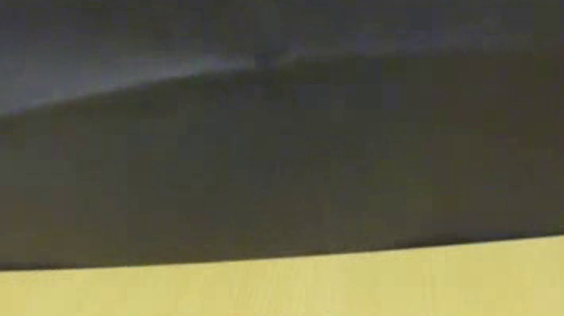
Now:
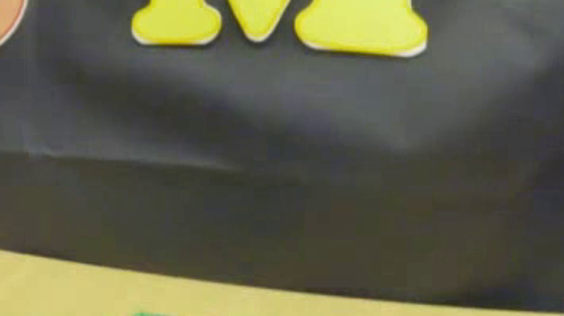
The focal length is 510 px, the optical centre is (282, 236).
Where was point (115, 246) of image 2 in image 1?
[101, 236]
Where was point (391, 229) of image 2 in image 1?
[531, 126]
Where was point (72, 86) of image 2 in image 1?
out of view
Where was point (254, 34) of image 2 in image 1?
out of view
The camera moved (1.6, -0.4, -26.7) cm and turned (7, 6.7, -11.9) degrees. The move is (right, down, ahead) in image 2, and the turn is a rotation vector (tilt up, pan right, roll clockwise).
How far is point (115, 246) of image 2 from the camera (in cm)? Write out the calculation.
In image 1: (101, 236)
Lens distortion: too large to triangulate
Estimated depth ≈ 69.5 cm
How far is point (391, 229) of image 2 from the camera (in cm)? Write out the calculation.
In image 1: (531, 126)
Lens distortion: too large to triangulate
Estimated depth ≈ 62.7 cm
